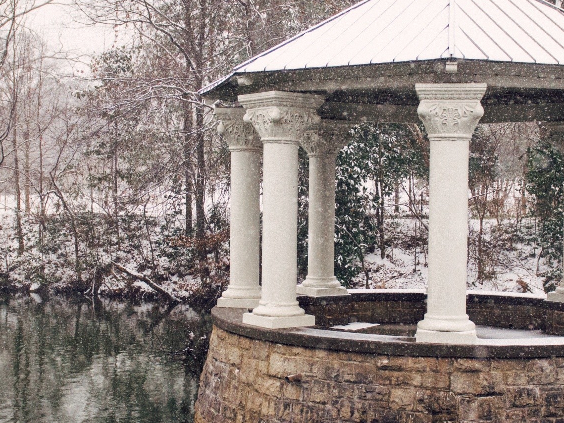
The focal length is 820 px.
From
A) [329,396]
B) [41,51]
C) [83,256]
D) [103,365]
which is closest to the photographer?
[329,396]

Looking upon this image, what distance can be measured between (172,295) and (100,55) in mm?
7986

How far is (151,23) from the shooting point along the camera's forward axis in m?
21.5

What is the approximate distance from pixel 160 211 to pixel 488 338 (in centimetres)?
1607

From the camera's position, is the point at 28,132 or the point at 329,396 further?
the point at 28,132

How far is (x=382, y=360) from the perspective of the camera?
7.73m

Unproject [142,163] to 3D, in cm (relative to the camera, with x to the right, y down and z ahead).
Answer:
(-409, -140, 2406)

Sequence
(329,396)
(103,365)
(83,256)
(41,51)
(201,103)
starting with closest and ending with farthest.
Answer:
(329,396), (103,365), (201,103), (83,256), (41,51)

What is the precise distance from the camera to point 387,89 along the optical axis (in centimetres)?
874

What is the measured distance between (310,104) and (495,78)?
6.71 ft

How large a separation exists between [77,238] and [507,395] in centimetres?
2004

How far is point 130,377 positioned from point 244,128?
5.41 meters

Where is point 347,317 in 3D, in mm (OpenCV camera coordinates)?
(991, 1592, 12226)

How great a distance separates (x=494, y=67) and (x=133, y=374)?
8588mm

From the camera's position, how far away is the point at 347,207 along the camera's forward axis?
68.4ft

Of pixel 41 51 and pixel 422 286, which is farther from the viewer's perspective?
pixel 41 51

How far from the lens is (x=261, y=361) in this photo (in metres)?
8.54

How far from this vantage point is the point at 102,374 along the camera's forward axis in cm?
1374

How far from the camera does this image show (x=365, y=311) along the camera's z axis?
12350 mm

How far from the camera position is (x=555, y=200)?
21548 mm

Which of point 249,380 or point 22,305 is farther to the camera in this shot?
point 22,305

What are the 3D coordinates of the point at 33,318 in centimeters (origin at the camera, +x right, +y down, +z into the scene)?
(-617, 266, 2029)

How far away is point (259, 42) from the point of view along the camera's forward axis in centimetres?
2050
